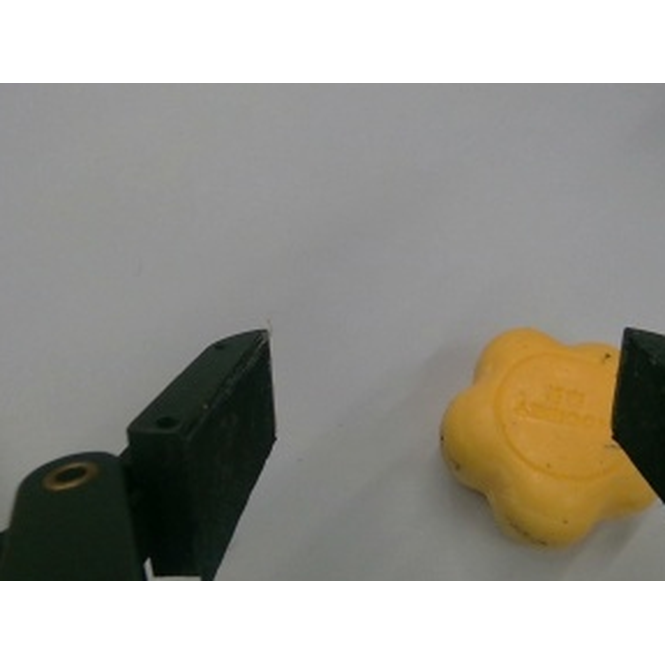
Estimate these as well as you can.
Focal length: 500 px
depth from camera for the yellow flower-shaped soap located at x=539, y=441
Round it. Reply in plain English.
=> The yellow flower-shaped soap located at x=539, y=441 is at a depth of 13 cm.
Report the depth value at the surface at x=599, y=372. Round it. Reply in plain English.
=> From where the picture was taken, the surface at x=599, y=372 is about 14 cm away.
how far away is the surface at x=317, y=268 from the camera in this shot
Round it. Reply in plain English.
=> The distance between the lens and the surface at x=317, y=268 is 22 cm.
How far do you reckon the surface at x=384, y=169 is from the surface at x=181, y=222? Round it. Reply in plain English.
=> The estimated distance from the surface at x=181, y=222 to the surface at x=384, y=169 is 10 cm.
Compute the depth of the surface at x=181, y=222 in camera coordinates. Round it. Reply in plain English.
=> In camera coordinates, the surface at x=181, y=222 has a depth of 24 cm.
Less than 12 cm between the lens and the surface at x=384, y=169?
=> No.
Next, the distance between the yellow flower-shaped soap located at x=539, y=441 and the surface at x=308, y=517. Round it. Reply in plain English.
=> The distance of the yellow flower-shaped soap located at x=539, y=441 from the surface at x=308, y=517 is about 8 cm.
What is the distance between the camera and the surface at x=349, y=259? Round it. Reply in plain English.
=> The surface at x=349, y=259 has a depth from the camera of 22 cm.
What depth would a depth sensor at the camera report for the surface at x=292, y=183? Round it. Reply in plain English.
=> Along the camera's viewing axis, the surface at x=292, y=183 is 24 cm out.
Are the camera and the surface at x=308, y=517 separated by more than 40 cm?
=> No.
